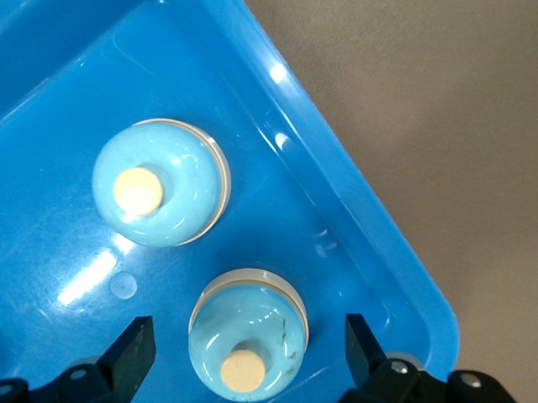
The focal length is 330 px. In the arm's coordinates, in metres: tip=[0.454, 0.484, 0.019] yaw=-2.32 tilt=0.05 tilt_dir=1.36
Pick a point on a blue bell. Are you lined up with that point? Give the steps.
Blue bell: at (248, 337)
Going straight down, the gripper lands at: (249, 321)
Gap right in the image ≈ 0.001 m
Gap up in the image ≈ 0.001 m
Image right, in the arm's axes = (cos(yaw), sin(yaw)) = (cos(-2.32), sin(-2.32)) = (-0.681, -0.732)
Image up, in the arm's axes = (-sin(yaw), cos(yaw)) = (0.732, -0.681)
Move = gap right × image right + gap up × image up = 0.001 × (-0.681, -0.732) + 0.001 × (0.732, -0.681) = (0.000, -0.001) m
Goal = tip + move = (0.454, 0.484) + (0.000, -0.001) = (0.454, 0.483) m
Distance to move = √(0.000² + (-0.001)²) = 0.001 m
Lined up (within 0.02 m)? 0.001 < 0.02, so yes
